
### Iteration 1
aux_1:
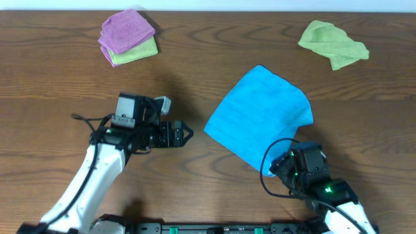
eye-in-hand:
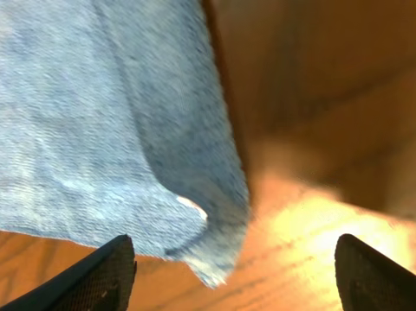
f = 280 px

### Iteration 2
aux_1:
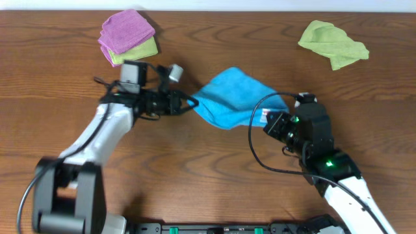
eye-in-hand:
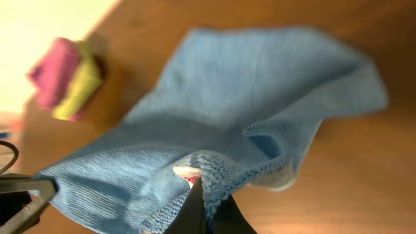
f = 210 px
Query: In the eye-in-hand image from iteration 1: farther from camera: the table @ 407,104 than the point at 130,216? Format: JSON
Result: {"result": false}
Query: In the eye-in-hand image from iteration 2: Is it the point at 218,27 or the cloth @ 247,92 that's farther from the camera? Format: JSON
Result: {"result": "point at 218,27"}
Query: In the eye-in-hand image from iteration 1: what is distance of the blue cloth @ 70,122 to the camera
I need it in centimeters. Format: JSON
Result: {"result_cm": 16.0}
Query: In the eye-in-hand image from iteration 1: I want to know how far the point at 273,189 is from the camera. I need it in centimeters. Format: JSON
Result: {"result_cm": 12.1}
